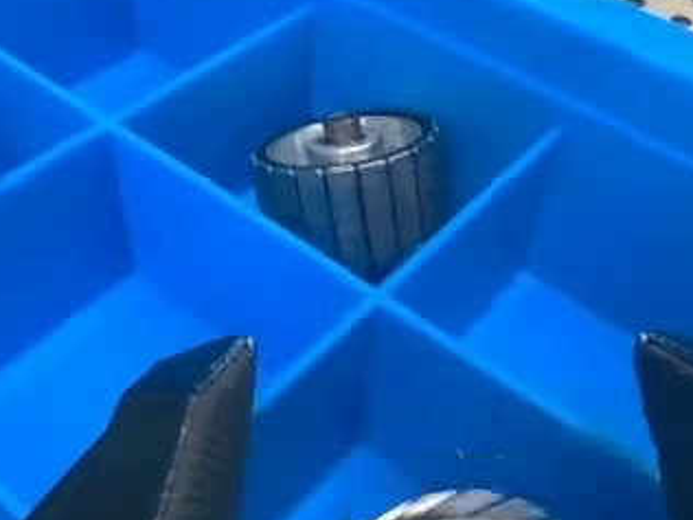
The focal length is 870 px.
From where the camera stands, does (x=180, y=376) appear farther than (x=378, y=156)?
No

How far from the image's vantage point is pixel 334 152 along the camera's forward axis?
0.15 metres

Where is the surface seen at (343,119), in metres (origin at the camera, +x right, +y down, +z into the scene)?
(-0.001, -0.026, 0.160)

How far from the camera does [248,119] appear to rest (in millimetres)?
171

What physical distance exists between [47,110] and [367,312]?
73mm

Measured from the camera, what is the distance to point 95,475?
0.07 metres

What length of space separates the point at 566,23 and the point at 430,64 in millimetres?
28

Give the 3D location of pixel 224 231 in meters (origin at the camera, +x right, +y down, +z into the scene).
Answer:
(-0.020, -0.004, 0.140)

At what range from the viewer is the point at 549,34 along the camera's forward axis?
0.14 metres

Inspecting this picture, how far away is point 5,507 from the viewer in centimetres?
9.5

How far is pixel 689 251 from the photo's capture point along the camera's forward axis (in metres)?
0.14

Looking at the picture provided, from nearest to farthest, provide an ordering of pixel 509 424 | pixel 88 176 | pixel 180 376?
pixel 180 376 → pixel 509 424 → pixel 88 176

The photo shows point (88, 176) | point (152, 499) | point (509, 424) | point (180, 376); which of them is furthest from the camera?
point (88, 176)

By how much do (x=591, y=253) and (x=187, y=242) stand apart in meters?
0.07

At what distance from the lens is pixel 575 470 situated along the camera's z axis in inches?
4.46

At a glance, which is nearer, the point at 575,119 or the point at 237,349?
the point at 237,349

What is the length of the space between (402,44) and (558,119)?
0.03 metres

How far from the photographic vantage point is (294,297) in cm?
13.6

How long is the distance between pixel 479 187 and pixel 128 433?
3.98 inches

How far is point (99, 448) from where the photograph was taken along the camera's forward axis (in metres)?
0.08

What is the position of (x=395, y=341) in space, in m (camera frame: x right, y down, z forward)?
(0.007, 0.012, 0.124)

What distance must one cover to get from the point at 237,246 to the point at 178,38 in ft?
0.26

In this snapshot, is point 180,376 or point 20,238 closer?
point 180,376
